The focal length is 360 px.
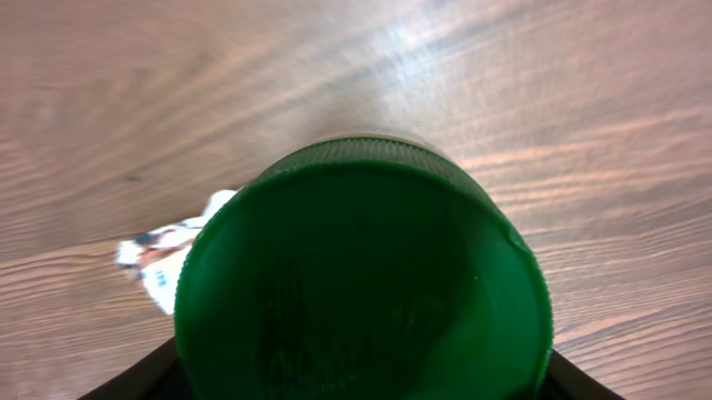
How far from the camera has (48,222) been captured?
302 millimetres

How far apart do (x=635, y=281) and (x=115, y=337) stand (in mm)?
459

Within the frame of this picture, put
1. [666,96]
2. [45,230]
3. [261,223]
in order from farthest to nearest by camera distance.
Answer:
[45,230], [666,96], [261,223]

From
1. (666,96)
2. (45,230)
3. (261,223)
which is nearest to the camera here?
(261,223)

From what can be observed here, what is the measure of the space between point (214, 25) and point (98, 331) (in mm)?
286

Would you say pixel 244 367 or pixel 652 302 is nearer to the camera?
pixel 244 367

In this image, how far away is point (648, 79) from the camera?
26.8 centimetres

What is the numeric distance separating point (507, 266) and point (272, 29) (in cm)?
26.4

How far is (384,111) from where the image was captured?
27.7 centimetres

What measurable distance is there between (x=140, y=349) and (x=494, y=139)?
0.358 m

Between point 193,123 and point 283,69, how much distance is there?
8.3 centimetres

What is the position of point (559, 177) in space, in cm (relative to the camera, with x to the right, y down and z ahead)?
(15.9, -1.9, 28.5)

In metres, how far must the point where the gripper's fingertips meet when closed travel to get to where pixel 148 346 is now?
0.314

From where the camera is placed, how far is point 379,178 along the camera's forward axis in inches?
2.22

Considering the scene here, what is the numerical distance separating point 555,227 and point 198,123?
298 millimetres

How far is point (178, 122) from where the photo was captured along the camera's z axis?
282mm

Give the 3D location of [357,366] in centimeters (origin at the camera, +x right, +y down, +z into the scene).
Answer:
(0.0, 2.8, 6.2)

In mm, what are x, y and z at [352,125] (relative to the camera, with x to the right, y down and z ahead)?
(-4, -59, 279)

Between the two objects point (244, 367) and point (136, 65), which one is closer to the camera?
point (244, 367)

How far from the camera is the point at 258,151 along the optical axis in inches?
11.24

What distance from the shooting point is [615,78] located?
268 millimetres

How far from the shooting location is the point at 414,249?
0.193 ft

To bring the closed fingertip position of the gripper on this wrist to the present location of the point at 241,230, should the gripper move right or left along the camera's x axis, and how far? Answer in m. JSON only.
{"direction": "left", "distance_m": 0.018}

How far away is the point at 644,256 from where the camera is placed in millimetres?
297

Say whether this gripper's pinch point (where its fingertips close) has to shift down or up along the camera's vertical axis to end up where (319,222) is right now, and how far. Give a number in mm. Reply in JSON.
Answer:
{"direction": "up", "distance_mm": 30}

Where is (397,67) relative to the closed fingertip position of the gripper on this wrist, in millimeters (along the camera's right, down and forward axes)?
(31, -134, 174)
